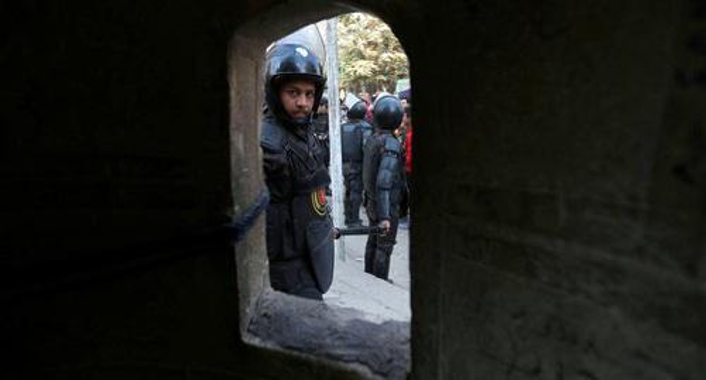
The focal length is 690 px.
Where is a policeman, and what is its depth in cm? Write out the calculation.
Position in the image: (297, 174)
Edges: (288, 44), (302, 295)
Size in the image = √((302 - 288)² + (295 - 44)²) = 251 px
Real size ≈ 107.1 cm
Distance from the camera = focal length × real size / size in the image = 690 × 107.1 / 251 = 294.4 cm
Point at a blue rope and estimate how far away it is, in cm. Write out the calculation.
Position in the image: (249, 216)
Edges: (232, 238), (268, 192)
Size in the image = √((268 - 232)² + (238 - 192)²) = 58 px
Real size ≈ 18.9 cm
Distance from the camera = focal length × real size / size in the image = 690 × 18.9 / 58 = 224.8 cm
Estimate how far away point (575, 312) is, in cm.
169.9
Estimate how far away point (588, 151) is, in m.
1.633
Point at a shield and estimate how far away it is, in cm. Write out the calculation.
Position in the image: (321, 252)
Edges: (318, 221), (325, 291)
Size in the image = √((325 - 318)² + (291 - 221)²) = 70 px
Real size ≈ 30.5 cm
Distance from the camera = focal length × real size / size in the image = 690 × 30.5 / 70 = 300.6 cm
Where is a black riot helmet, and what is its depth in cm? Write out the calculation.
Position in the image: (291, 71)
Edges: (290, 123), (292, 44)
Size in the image = √((292 - 290)² + (123 - 44)²) = 79 px
Real size ≈ 34.6 cm
Distance from the camera = focal length × real size / size in the image = 690 × 34.6 / 79 = 302.2 cm
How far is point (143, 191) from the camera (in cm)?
220.5
